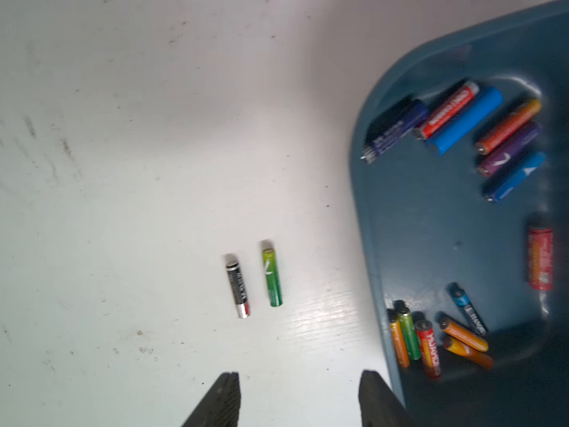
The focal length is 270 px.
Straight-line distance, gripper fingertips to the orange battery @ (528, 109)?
210 mm
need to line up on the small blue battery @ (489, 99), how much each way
119 mm to the right, then 83 mm up
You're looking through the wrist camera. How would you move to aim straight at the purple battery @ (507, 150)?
139 mm to the right, then 54 mm up
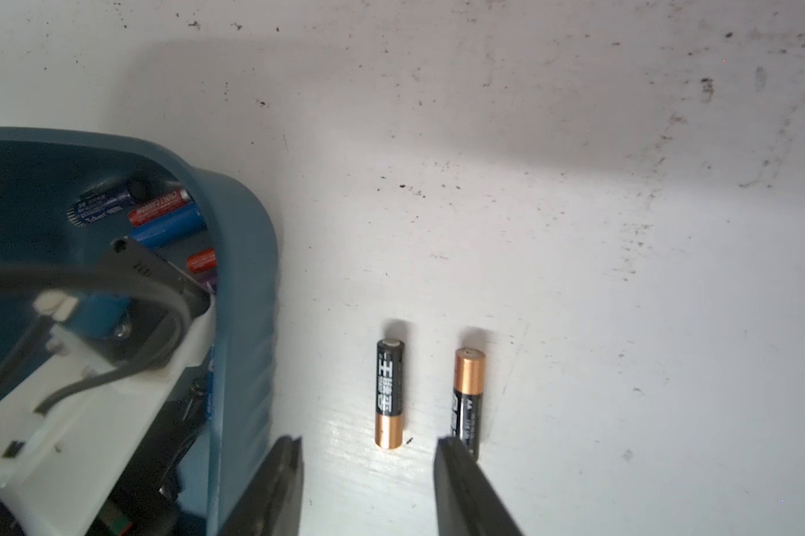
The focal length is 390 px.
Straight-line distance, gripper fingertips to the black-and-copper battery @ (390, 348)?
93 mm
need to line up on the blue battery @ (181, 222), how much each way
96 mm to the left, then 1 mm up
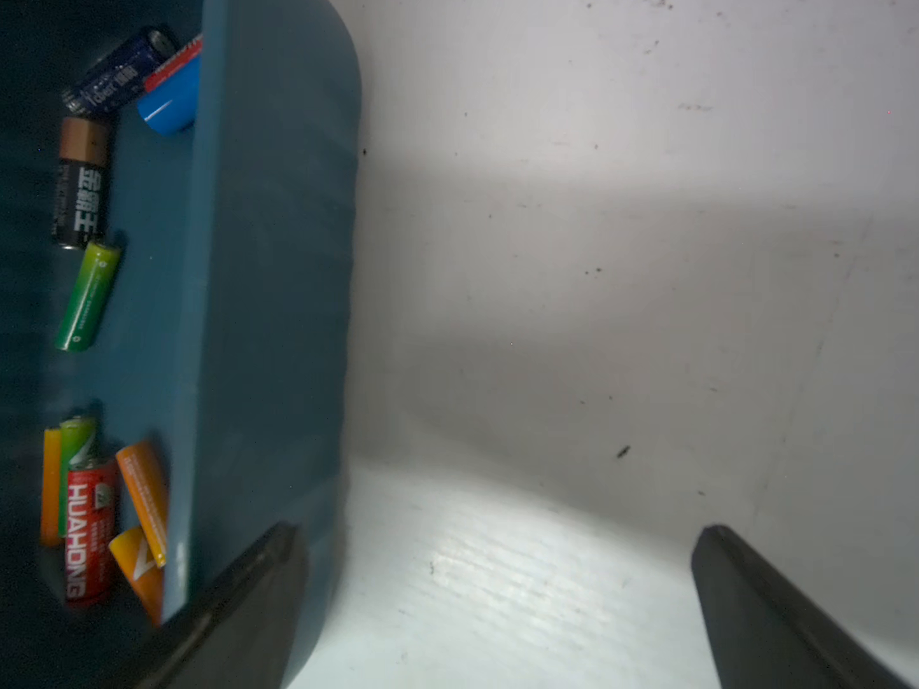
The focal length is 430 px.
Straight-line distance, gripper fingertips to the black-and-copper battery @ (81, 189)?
197 mm
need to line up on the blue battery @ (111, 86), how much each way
146 mm to the left, then 85 mm up
